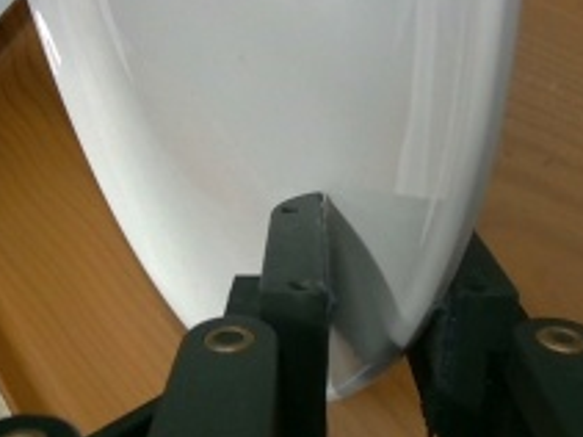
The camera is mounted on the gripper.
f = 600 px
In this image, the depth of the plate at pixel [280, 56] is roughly 12.4 centimetres.
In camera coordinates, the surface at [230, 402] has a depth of 6.1 centimetres.
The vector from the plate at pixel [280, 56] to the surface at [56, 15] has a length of 11.3 centimetres.
